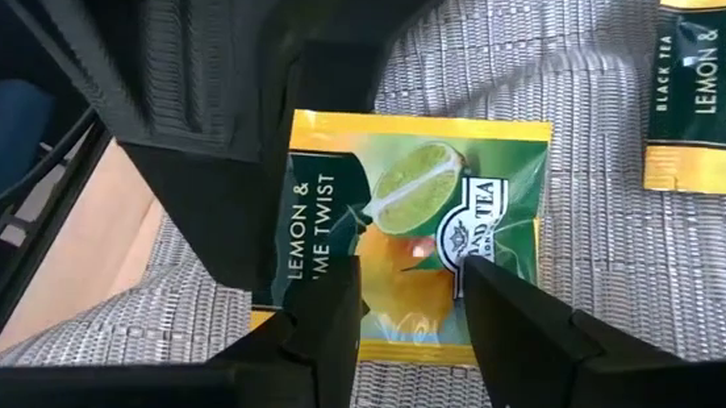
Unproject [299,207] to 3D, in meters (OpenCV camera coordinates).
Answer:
(-0.016, 0.001, 0.108)

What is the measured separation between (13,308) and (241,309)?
0.103m

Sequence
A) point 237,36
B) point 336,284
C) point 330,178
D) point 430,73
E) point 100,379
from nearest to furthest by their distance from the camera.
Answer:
point 100,379 < point 237,36 < point 336,284 < point 330,178 < point 430,73

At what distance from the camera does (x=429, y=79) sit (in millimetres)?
136

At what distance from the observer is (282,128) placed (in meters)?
0.069

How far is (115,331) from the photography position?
0.137 meters

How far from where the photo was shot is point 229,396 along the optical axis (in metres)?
0.035

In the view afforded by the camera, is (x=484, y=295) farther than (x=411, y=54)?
No

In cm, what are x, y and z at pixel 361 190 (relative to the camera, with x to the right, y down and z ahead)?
(0.0, -0.3, 10.5)

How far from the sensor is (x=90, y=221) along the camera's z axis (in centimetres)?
16.8

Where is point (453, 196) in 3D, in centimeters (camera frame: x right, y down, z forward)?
(2.2, -0.2, 10.2)

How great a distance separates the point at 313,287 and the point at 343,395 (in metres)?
0.021

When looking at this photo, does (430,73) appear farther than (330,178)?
Yes

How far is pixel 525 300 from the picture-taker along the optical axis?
0.077m

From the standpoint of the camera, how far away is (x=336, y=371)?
0.073 m

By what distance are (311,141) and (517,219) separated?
0.178 ft

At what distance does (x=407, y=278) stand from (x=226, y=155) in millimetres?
52

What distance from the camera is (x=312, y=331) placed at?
67 mm

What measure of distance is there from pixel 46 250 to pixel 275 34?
165 millimetres

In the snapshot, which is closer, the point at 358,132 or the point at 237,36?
the point at 237,36

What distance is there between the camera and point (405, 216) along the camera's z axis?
0.103 meters

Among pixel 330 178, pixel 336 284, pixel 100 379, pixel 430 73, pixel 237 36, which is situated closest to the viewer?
pixel 100 379

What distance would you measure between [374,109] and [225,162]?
0.216ft
